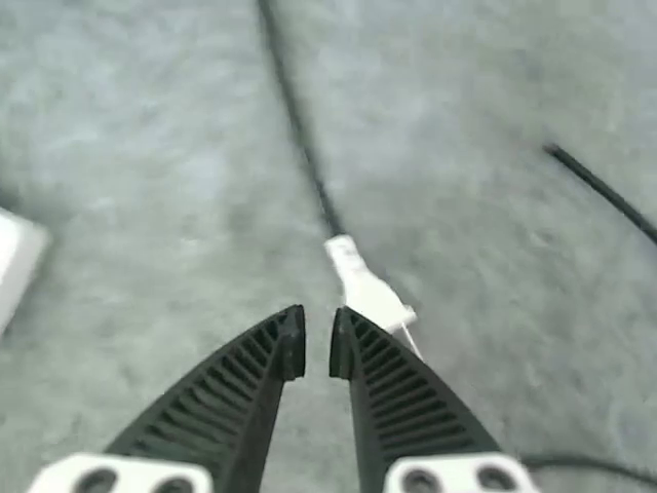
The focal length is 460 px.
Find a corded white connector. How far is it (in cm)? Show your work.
Pixel: (371, 297)
Edge pixels: (324, 243), (420, 356)
Span in pixels = √((420 - 324)² + (356 - 243)²) = 148 px
True span ≈ 5.9 cm
Depth = focal length · true span / span in pixels = 460 · 5.9 / 148 = 18.3 cm
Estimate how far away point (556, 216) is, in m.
0.187
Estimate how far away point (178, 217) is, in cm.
17.9
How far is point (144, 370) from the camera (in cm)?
17.9
